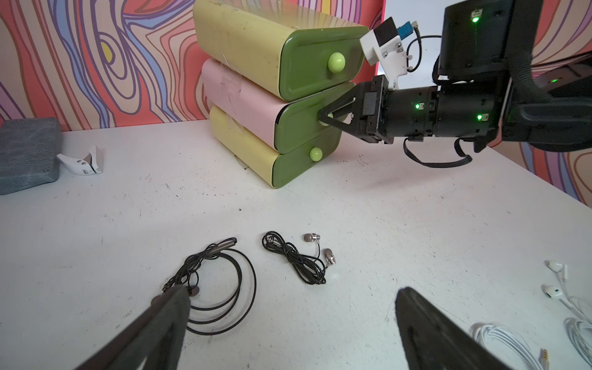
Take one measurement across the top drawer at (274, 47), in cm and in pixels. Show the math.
True span ~ 26.1 cm
Edges: (195, 24), (357, 72)
Span in the image = sqrt((357 - 195)**2 + (72 - 24)**2) = 169 px
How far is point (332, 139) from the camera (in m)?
0.423
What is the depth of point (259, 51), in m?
0.246
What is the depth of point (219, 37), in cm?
28.5
